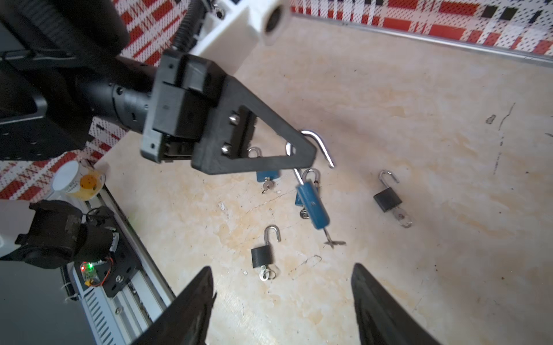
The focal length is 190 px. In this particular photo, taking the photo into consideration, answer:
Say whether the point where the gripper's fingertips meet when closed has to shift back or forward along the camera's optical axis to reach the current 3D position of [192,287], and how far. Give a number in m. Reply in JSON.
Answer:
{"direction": "back", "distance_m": 0.019}

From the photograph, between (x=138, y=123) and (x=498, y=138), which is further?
(x=498, y=138)

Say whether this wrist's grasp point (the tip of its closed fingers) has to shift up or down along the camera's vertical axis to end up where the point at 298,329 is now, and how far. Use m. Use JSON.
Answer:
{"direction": "down", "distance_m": 0.164}

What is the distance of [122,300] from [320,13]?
84.5 centimetres

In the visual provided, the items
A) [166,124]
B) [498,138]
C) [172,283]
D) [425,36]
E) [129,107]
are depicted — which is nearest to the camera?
[172,283]

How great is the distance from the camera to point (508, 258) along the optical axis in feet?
0.829

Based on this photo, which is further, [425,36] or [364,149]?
[425,36]

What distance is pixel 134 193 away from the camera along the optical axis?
461 millimetres

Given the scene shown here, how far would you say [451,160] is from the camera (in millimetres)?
322

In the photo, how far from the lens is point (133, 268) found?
0.364 metres

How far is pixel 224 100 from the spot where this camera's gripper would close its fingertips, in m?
0.109

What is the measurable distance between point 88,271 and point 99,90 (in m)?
0.411

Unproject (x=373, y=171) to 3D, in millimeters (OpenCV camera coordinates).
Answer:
(167, 4, 345)

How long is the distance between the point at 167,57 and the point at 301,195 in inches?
4.65

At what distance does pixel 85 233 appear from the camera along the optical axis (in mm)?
350

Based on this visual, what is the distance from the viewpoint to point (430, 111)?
0.367m

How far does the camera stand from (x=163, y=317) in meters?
0.063

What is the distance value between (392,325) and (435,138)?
0.380m

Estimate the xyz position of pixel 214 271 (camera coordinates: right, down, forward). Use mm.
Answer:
(-114, 169, 338)

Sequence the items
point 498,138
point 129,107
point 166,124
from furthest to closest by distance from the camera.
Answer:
point 498,138 > point 129,107 > point 166,124

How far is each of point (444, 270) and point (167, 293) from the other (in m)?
0.339

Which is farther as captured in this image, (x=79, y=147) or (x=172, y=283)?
(x=79, y=147)

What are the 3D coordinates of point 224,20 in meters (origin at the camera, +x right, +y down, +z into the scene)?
(-0.039, -0.097, 0.135)

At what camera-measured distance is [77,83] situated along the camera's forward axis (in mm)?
153

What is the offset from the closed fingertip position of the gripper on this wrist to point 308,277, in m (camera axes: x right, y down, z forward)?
(0.045, 0.108, 0.205)

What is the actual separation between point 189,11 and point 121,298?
450mm

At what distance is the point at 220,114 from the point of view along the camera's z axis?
0.135 metres
